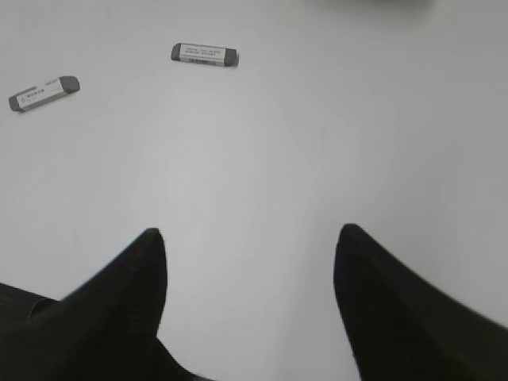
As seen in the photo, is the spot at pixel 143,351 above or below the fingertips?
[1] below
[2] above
1

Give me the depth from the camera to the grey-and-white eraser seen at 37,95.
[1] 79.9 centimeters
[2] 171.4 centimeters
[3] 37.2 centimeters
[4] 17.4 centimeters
3

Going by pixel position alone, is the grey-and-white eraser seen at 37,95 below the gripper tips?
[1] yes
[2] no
2

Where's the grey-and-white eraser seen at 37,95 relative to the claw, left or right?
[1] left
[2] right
1

